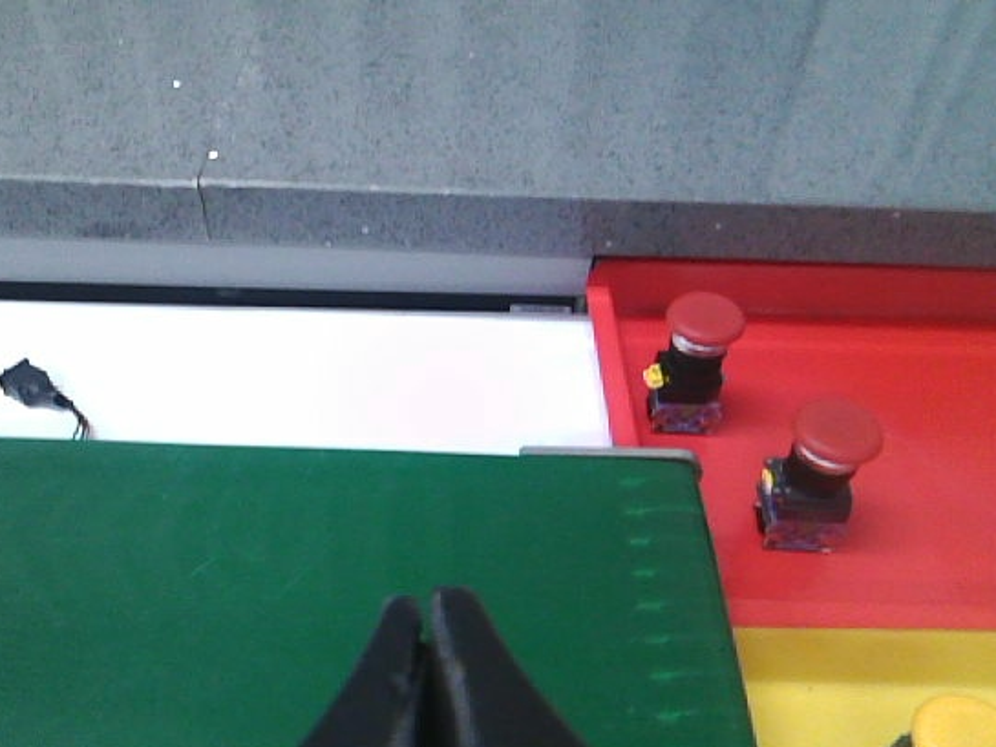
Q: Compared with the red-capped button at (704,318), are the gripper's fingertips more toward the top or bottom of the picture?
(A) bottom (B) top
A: (A) bottom
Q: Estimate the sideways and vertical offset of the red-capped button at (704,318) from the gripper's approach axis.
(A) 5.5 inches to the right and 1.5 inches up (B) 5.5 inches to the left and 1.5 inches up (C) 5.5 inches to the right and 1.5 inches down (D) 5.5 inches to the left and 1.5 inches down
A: (C) 5.5 inches to the right and 1.5 inches down
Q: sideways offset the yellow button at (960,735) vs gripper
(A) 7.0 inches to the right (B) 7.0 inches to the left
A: (A) 7.0 inches to the right
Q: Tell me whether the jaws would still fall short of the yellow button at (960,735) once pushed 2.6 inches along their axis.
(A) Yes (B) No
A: (A) Yes
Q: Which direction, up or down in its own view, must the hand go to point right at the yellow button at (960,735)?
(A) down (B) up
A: (A) down
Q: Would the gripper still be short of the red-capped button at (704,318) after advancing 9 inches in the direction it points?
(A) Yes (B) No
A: (A) Yes
